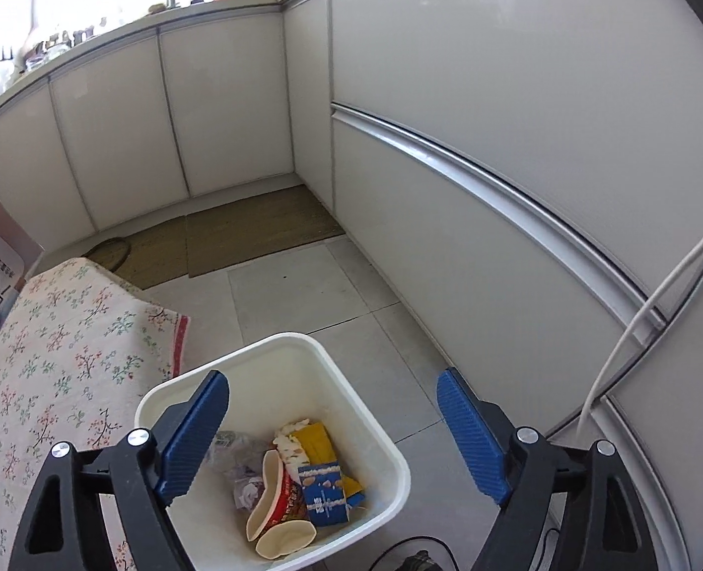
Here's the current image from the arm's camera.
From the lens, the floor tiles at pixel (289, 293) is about 74 centimetres away.
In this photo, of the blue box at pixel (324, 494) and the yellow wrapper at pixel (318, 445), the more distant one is the yellow wrapper.
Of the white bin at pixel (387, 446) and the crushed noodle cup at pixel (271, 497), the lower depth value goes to the white bin.
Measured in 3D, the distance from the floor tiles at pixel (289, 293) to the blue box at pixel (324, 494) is 50 centimetres.
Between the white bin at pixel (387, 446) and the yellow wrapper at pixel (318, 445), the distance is 19 centimetres.
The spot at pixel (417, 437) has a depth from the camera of 49 centimetres.
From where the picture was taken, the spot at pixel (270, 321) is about 68 centimetres away.
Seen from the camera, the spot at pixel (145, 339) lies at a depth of 34 centimetres.
